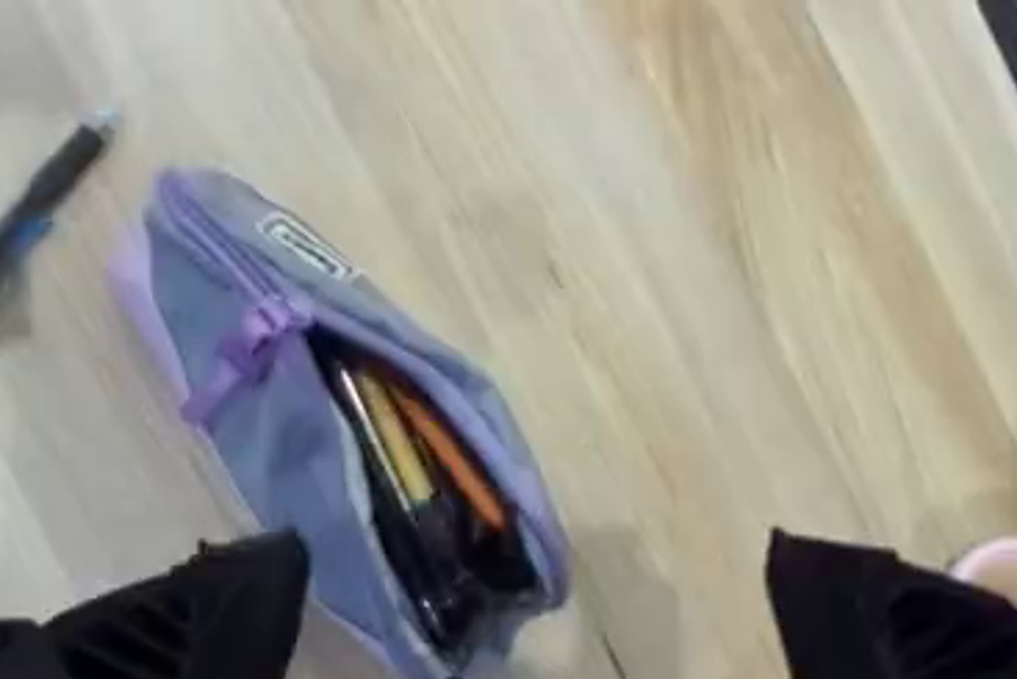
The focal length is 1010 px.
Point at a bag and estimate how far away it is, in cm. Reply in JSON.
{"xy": [306, 372], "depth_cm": 32.3}
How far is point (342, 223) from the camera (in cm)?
43.5
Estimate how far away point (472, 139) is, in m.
0.449
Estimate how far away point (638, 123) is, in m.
0.465
